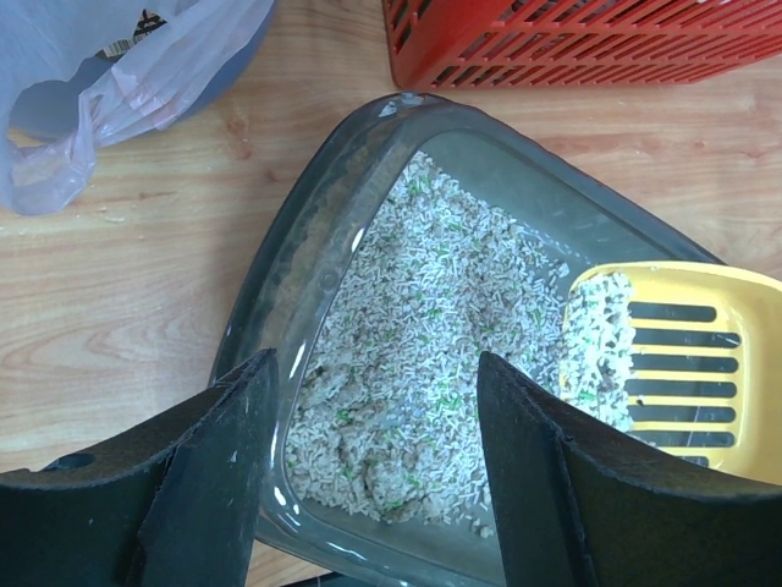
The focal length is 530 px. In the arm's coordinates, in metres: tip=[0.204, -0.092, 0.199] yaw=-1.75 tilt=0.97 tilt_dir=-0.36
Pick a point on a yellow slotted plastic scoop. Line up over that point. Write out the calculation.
Yellow slotted plastic scoop: pixel (741, 354)
Going straight down, the gripper lands at: (296, 342)
Gap right in the picture ≈ 0.169 m
Gap up in the picture ≈ 0.001 m
Picture right, in the arm's axes = (cos(yaw), sin(yaw)) = (cos(-1.75), sin(-1.75)) = (-0.178, -0.984)
Picture up, in the arm's axes = (-sin(yaw), cos(yaw)) = (0.984, -0.178)
Move = gap right · picture right + gap up · picture up = 0.169 · (-0.178, -0.984) + 0.001 · (0.984, -0.178) = (-0.029, -0.166) m
New position = tip + move = (0.204, -0.092) + (-0.029, -0.166) = (0.175, -0.258) m
Length of the move = √((-0.029)² + (-0.166)²) = 0.169 m
Lined up before the move (within 0.02 m)? 0.169 ≥ 0.02, so no
